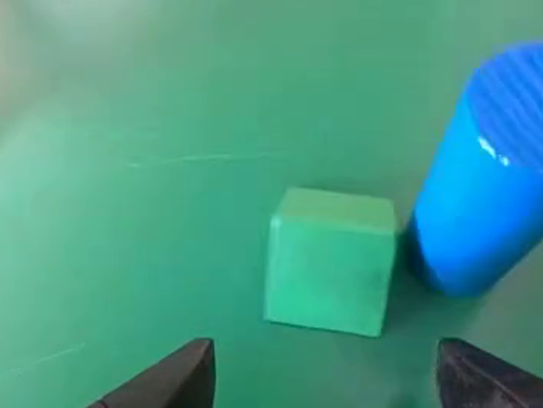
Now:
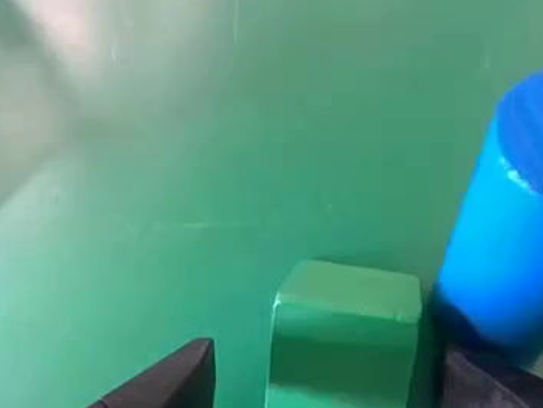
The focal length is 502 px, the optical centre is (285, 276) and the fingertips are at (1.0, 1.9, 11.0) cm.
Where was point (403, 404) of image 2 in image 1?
[382, 307]
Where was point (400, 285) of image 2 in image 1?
[378, 209]
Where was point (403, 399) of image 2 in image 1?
[382, 303]
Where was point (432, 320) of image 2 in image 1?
[407, 245]
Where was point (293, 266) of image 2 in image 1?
[284, 192]
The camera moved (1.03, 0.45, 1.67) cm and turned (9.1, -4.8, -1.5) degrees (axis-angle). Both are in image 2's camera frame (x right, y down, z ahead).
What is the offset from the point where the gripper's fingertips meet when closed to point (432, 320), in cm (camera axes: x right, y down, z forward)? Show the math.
In image 1: (407, 245)
Lens distortion: small
Corrected for the turn = (407, 245) rotated by (-9.1, 4.8, 1.5) degrees = (453, 329)
Shift in x = 453 - 432 = 21 px
Pixels from centre = 453 - 285 = 168 px
Depth = (focal length * move right - pixels from centre * move ahead) / shift = (502 * 1.03 - 168 * 1.67) / 21 = (517.06 - 280.56) / 21 = 236.5 / 21 = 11.3 cm
Right of the camera = (x - centre x) * depth / focal length = (432 - 285) * 11.3 / 502 = 3.3 cm
Down from the camera = (y - centre y) * depth / focal length = (320 - 276) * 11.3 / 502 = 1.0 cm
From the fingertips = (right, down, depth) - fingertips = (3.3, 1.0, 11.3) - (1.0, 1.9, 11.0) = (2.3, -0.9, 0.3) cm
If I closed now, would that point be between the fingertips? maybe
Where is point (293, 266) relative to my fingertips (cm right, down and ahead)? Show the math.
In image 1: (284, 192)
Lens distortion: small
Corrected for the turn = (284, 192) rotated by (-9.1, 4.8, 1.5) degrees = (327, 273)
Shift in x = 327 - 293 = 34 px
Pixels from centre = 327 - 285 = 42 px
Depth = (focal length * move right - pixels from centre * move ahead) / shift = (502 * 1.03 - 42 * 1.67) / 34 = (517.06 - 70.14) / 34 = 446.92 / 34 = 13.1 cm
Right of the camera = (x - centre x) * depth / focal length = (293 - 285) * 13.1 / 502 = 0.2 cm
Down from the camera = (y - centre y) * depth / focal length = (266 - 276) * 13.1 / 502 = -0.3 cm
From the fingertips = (right, down, depth) - fingertips = (0.2, -0.3, 13.1) - (1.0, 1.9, 11.0) = (-0.8, -2.2, 2.1) cm
If I closed now, would that point be between the fingertips? no
